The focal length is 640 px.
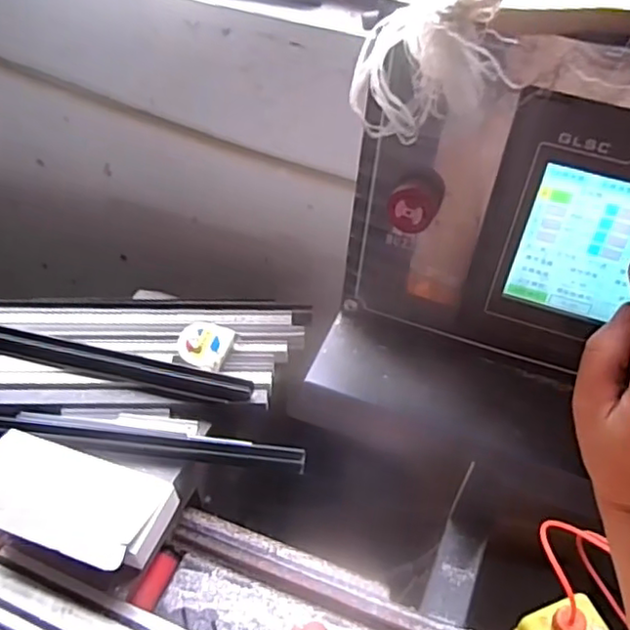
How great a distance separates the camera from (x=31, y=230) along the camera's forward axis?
4.414ft

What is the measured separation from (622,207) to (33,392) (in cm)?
76.8

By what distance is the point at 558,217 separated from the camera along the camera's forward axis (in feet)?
1.190

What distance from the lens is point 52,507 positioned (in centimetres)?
69.6

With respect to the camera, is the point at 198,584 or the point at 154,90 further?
the point at 154,90

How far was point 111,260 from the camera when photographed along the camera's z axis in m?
1.292

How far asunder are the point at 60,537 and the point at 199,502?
9.62 inches

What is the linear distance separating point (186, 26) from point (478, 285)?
631 mm

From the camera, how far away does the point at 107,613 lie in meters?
0.698

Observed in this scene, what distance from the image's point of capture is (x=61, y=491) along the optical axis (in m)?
0.711

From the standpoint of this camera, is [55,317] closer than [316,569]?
No

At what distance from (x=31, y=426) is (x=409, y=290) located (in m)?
0.598

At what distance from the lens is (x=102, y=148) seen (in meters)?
1.116

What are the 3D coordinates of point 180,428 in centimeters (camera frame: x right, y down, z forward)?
(-17.1, 15.0, 81.9)

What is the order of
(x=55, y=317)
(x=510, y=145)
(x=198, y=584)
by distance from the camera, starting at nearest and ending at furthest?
(x=510, y=145) → (x=198, y=584) → (x=55, y=317)

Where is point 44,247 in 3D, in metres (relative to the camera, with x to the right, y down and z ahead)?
(-0.554, -0.128, 1.372)

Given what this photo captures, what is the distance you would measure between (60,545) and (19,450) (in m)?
0.138

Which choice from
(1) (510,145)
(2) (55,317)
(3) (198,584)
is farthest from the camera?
(2) (55,317)

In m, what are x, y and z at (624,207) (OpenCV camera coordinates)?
(0.167, -0.056, 0.346)

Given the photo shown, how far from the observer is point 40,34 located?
101.4 cm

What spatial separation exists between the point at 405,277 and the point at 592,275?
115 millimetres

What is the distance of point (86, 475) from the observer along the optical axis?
28.72 inches
